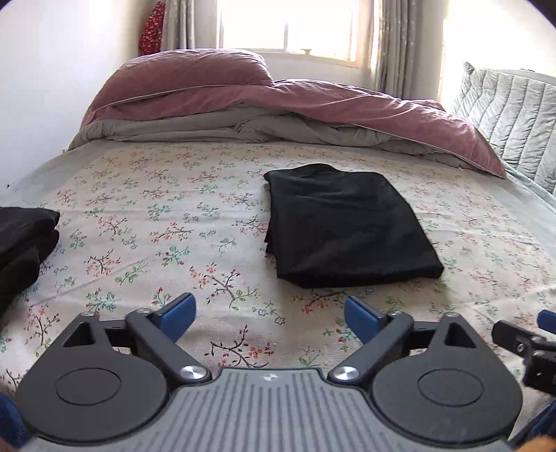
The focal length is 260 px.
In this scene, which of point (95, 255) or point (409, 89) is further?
point (409, 89)

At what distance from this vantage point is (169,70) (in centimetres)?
67.8

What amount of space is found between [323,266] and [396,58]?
2498 millimetres

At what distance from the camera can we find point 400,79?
6.221 feet

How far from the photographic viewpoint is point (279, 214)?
306mm

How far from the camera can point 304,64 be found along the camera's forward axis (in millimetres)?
2040

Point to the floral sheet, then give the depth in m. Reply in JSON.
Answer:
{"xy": [174, 226], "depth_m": 0.348}

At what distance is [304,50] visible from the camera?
2.00 meters

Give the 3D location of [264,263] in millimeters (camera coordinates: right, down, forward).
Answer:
(-7, 30, 297)

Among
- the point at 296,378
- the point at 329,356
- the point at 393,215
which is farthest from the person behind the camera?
the point at 393,215

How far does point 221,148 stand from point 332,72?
6.784 feet

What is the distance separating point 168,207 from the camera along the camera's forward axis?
1.281ft

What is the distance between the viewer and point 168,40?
5.394 feet

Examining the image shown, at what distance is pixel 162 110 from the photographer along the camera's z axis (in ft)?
2.37

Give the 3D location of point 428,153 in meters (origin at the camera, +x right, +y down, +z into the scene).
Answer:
(0.564, -0.296, 0.763)

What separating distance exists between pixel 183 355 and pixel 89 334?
42mm

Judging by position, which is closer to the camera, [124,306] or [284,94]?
[124,306]
